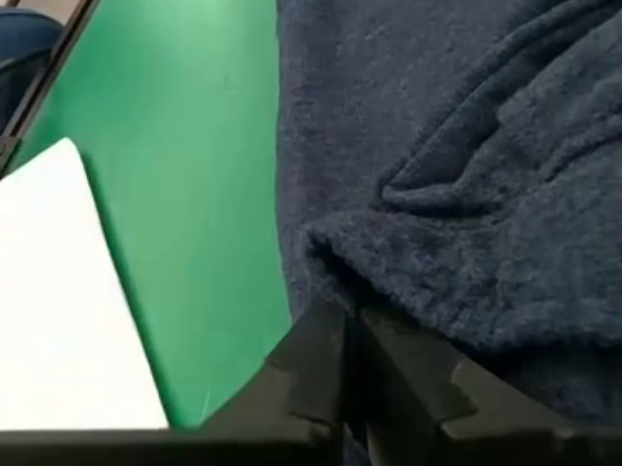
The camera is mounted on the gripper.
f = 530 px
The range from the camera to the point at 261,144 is 24 cm.
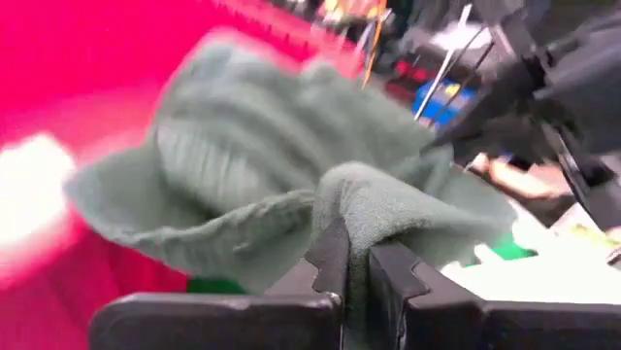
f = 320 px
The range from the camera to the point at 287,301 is 4 cm.
